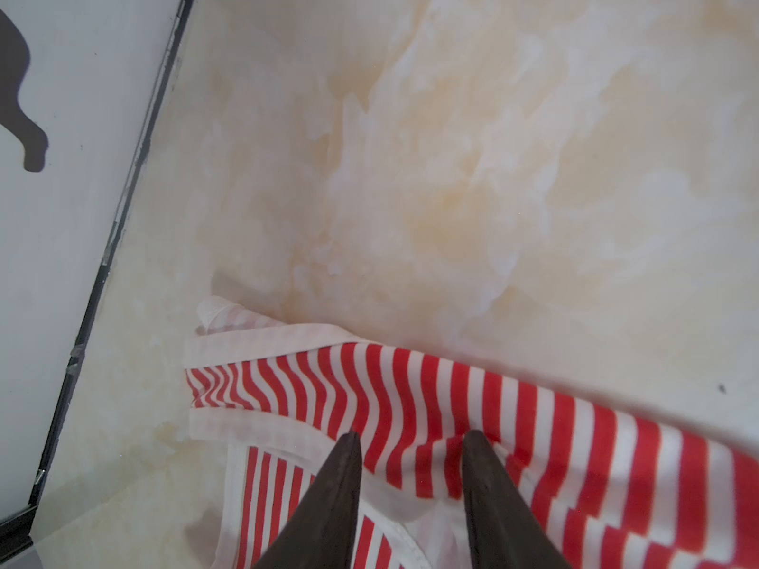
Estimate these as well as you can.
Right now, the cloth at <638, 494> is 5.9cm from the gripper tips.
